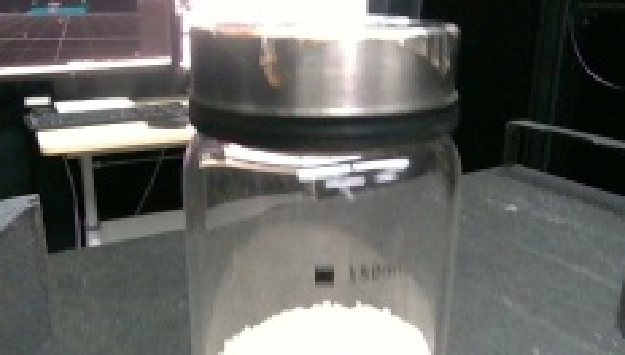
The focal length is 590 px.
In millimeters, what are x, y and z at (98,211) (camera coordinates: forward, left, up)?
(2239, 839, -132)

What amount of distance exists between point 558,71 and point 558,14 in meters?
0.126

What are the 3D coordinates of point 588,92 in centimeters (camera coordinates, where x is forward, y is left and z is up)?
(141.4, -64.4, 19.9)

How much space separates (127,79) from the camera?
2.152 meters

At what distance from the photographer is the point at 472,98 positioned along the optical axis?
1604 mm

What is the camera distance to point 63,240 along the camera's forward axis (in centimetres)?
217.4

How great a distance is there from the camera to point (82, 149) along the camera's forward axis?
1.506m

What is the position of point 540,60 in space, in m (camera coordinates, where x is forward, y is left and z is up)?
(1.413, -0.532, 0.275)

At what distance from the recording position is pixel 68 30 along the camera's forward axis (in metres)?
1.942

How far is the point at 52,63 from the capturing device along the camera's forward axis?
1.927 meters

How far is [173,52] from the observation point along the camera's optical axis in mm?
2165

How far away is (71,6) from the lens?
1.933 metres

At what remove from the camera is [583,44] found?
1409 mm
